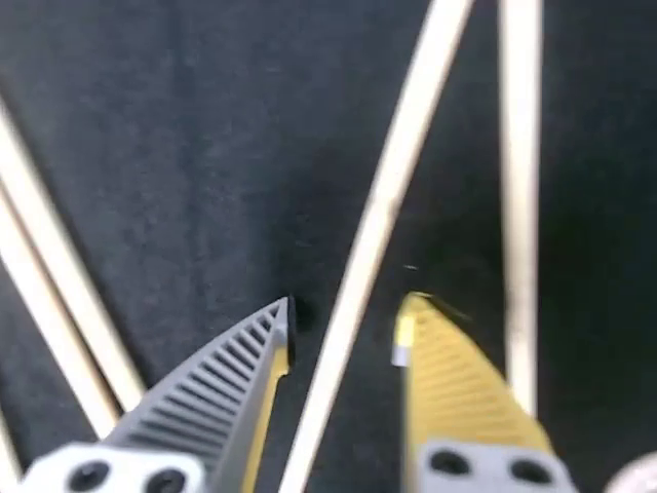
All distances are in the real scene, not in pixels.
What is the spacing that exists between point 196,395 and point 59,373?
45 millimetres

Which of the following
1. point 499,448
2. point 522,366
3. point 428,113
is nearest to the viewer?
point 499,448

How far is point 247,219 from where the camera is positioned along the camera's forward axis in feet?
0.351

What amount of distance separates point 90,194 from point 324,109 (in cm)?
5.5

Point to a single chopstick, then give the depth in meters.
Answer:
[395, 185], 0.104 meters

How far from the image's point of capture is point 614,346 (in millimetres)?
119

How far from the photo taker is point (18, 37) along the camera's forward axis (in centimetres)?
9.3

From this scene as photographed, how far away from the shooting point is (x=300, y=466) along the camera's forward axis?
0.134 meters

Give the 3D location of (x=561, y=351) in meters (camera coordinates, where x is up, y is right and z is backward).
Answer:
(-0.029, 0.063, -0.121)

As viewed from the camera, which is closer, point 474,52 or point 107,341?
point 474,52

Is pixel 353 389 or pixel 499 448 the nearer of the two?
pixel 499 448

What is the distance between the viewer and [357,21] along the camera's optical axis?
0.297ft

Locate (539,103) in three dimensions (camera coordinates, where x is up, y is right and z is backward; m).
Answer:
(0.028, 0.045, -0.095)

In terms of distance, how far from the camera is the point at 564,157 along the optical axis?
10.0 cm

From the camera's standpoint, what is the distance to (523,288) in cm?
11.3

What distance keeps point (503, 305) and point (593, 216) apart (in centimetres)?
2.9

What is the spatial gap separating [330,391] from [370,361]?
0.014 meters

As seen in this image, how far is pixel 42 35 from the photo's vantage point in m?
0.093
